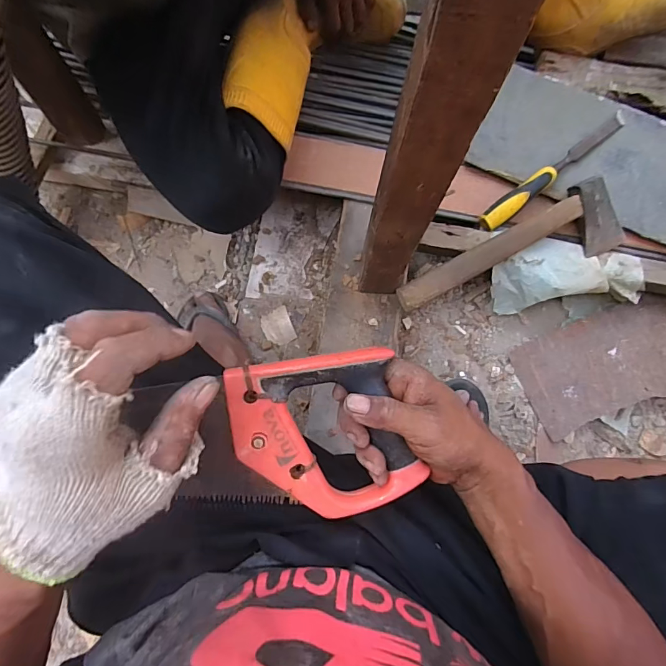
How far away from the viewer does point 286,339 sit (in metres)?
0.708

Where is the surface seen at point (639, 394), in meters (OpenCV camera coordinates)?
(0.474, 0.096, 0.677)

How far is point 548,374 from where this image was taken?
2.311 feet

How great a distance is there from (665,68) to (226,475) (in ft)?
2.658

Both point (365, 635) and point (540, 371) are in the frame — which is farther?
point (540, 371)

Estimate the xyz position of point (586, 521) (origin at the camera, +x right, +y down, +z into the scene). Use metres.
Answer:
(0.217, 0.162, 0.375)

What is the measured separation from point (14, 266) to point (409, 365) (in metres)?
0.292

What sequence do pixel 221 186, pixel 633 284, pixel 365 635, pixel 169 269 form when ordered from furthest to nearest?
pixel 169 269 > pixel 633 284 > pixel 221 186 > pixel 365 635

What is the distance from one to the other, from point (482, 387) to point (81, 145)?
80.8 cm

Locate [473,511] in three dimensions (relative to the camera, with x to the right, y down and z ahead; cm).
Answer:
(11.3, 14.4, 35.4)

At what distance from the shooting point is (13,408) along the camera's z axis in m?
0.199

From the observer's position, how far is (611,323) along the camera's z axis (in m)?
0.704

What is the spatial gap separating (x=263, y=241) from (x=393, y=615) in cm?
59.8

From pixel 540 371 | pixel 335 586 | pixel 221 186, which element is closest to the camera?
pixel 335 586

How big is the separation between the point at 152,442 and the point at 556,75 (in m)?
0.742

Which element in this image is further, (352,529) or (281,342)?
(281,342)

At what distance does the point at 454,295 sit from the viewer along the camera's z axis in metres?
0.738

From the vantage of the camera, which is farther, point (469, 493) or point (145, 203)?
point (145, 203)

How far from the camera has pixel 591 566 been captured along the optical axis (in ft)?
1.082

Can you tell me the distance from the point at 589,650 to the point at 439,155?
0.377m

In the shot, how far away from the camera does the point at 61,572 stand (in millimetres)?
228

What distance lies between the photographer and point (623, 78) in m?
0.646

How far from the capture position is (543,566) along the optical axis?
0.325 m
